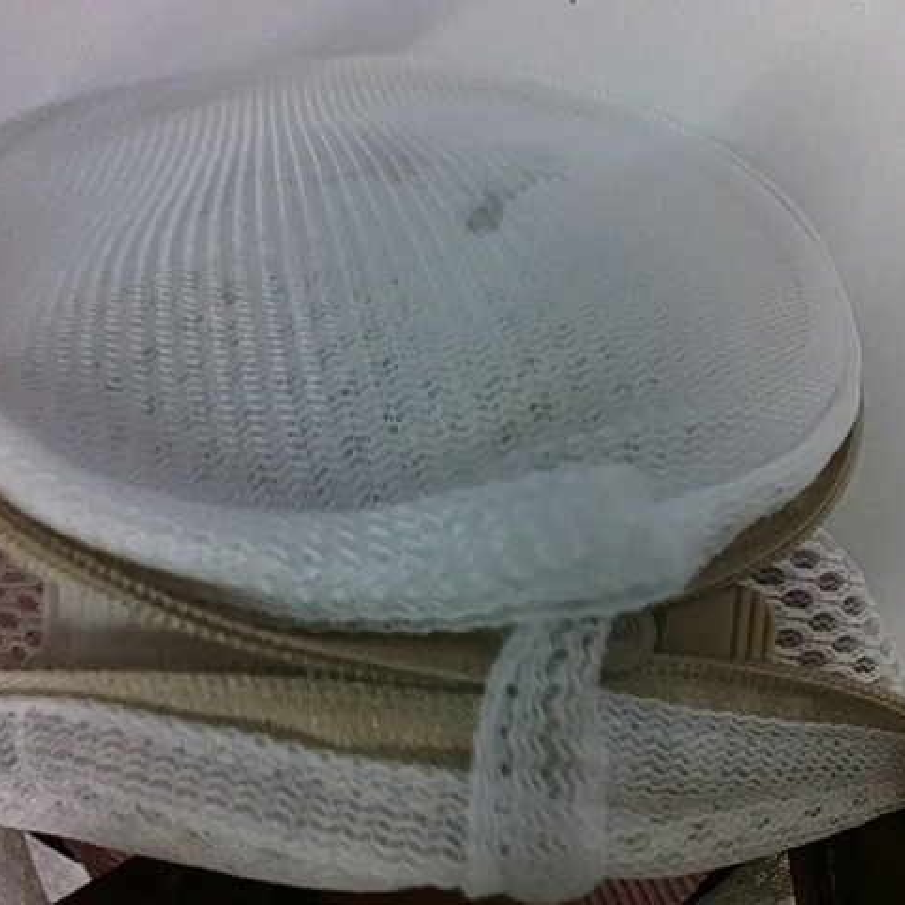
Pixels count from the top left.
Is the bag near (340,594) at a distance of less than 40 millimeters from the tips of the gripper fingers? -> No
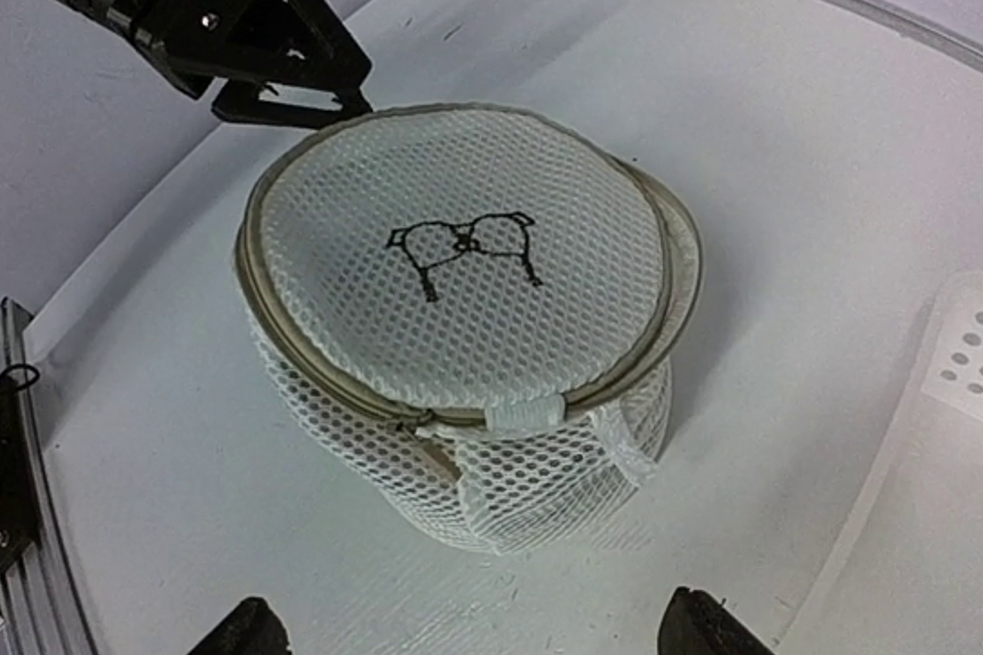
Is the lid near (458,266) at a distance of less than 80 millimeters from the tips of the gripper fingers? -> No
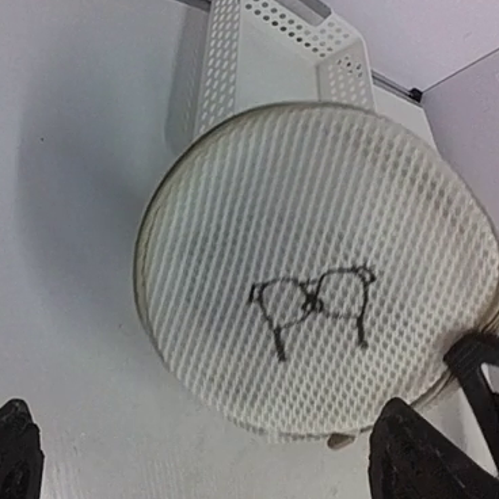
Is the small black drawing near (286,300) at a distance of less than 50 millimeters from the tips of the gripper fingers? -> No
